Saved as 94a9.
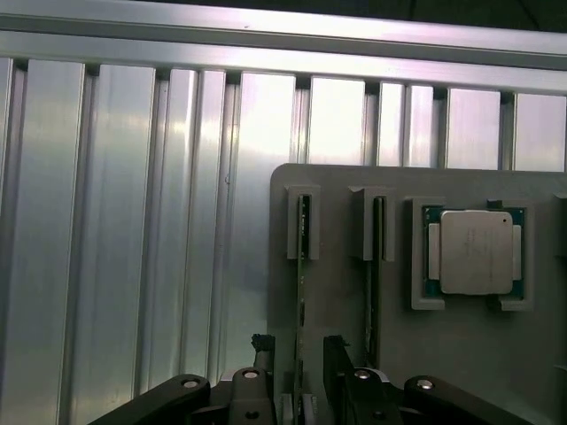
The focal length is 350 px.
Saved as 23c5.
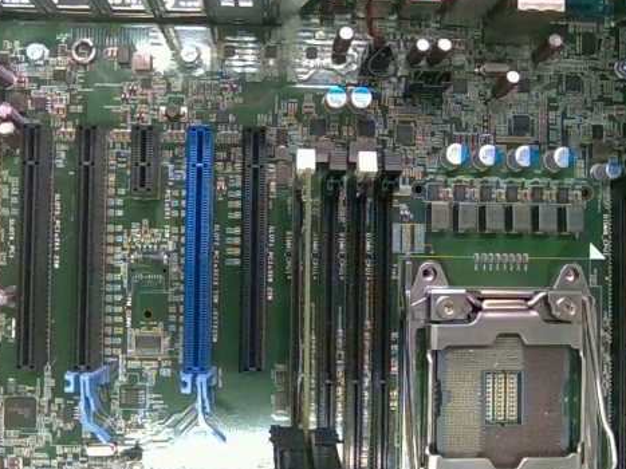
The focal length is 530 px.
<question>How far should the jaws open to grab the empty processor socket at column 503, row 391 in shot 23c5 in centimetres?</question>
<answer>4.8 centimeters</answer>
